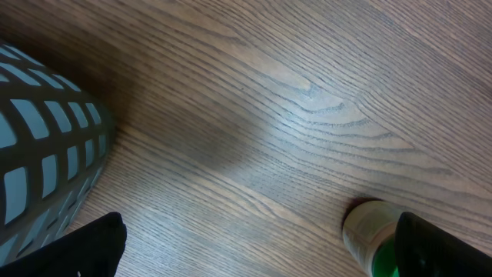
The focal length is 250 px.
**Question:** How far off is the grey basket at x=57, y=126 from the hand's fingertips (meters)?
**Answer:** 0.113

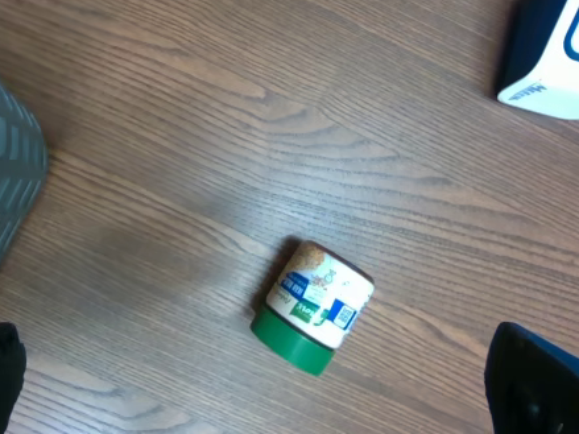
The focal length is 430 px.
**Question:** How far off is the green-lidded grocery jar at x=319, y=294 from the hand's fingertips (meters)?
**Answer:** 0.226

